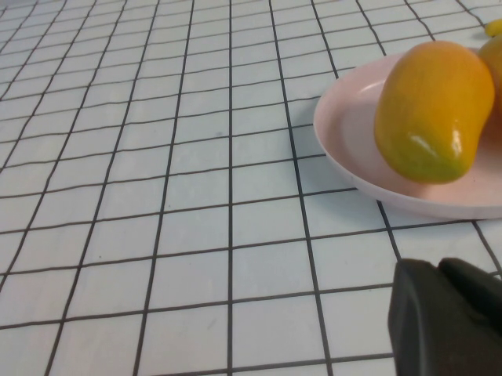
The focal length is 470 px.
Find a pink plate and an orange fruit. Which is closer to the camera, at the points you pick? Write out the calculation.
Pink plate: pixel (353, 150), depth ~ 33.2 cm
Orange fruit: pixel (435, 110), depth ~ 26.2 cm
Comparison: 26.2 < 33.2
Closer to the camera: orange fruit
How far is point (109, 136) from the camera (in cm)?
40.8
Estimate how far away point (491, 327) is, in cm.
8.3
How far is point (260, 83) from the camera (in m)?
0.431
